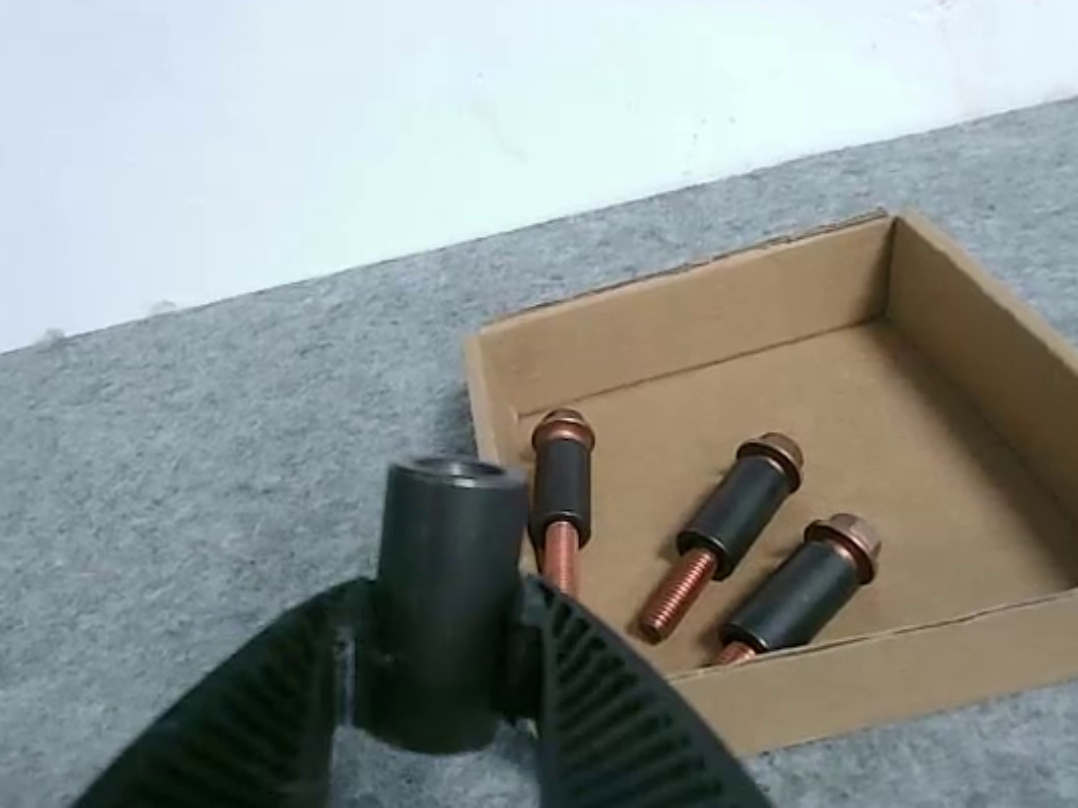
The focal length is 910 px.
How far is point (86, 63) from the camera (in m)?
0.398
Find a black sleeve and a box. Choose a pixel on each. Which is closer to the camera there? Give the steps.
Black sleeve: at (447, 549), depth ~ 12.2 cm
Box: at (1012, 376), depth ~ 25.4 cm
Comparison: 12.2 < 25.4
Closer: black sleeve
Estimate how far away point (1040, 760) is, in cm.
19.6
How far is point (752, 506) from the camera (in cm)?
25.2
